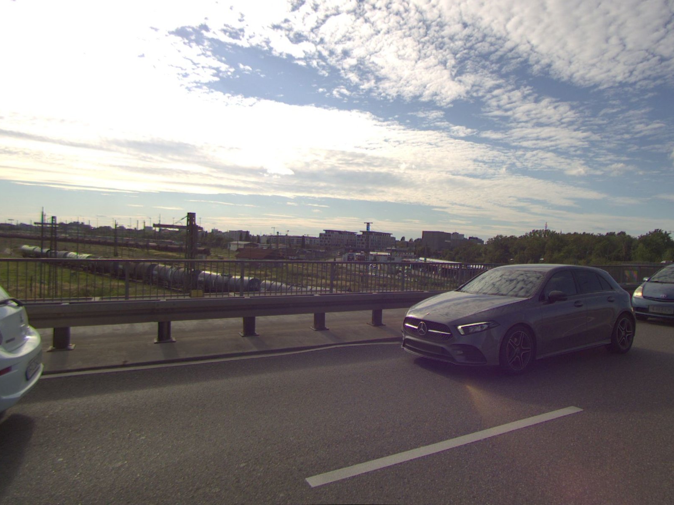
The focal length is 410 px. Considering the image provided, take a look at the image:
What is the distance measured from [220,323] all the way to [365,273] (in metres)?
4.89

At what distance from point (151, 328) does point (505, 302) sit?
5.62 meters

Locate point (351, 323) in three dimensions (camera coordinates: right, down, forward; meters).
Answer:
(0.28, 1.31, 7.96)

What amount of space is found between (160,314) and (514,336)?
16.5ft

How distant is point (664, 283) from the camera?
9574 millimetres

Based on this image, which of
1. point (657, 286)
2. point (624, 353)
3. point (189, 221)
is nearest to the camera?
point (624, 353)

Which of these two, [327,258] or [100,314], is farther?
[327,258]

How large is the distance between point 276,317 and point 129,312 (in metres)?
2.77

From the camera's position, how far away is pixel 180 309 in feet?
21.3

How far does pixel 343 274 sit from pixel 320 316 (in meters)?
3.37

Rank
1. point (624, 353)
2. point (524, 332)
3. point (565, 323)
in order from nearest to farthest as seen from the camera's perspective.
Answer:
1. point (524, 332)
2. point (565, 323)
3. point (624, 353)

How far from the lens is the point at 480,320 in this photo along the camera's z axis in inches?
208

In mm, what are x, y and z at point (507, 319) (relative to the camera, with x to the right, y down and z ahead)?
(2198, 829, 5240)

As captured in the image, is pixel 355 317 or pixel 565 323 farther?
pixel 355 317

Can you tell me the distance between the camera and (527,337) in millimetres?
5516

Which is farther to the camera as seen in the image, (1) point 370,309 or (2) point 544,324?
(1) point 370,309

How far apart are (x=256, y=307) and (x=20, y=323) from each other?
351 centimetres

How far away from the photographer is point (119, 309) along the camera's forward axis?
6.05 m

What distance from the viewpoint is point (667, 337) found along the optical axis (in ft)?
25.1

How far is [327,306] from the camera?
296 inches

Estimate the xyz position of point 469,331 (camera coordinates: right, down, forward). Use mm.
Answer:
(1681, 967, 5160)

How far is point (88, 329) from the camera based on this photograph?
22.5ft

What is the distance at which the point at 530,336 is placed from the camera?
551 centimetres
